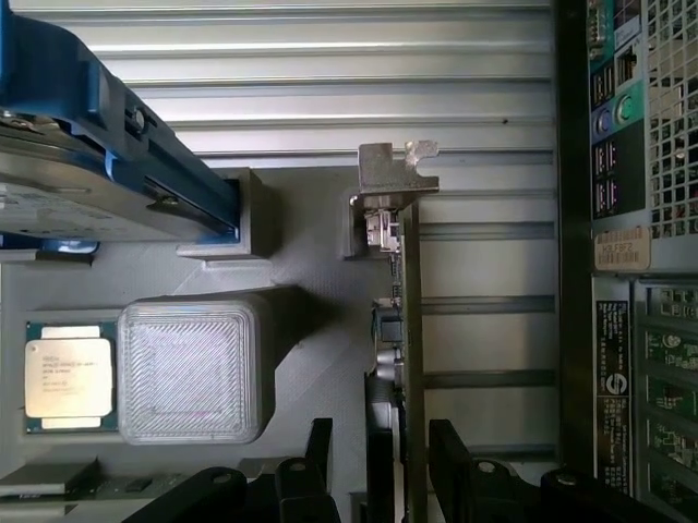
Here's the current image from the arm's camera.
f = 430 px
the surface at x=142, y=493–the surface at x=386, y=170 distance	0.191 m
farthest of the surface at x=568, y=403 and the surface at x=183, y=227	the surface at x=568, y=403
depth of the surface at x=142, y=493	0.198 m
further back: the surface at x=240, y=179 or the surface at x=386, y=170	the surface at x=240, y=179
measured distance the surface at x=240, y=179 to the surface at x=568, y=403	0.189 m
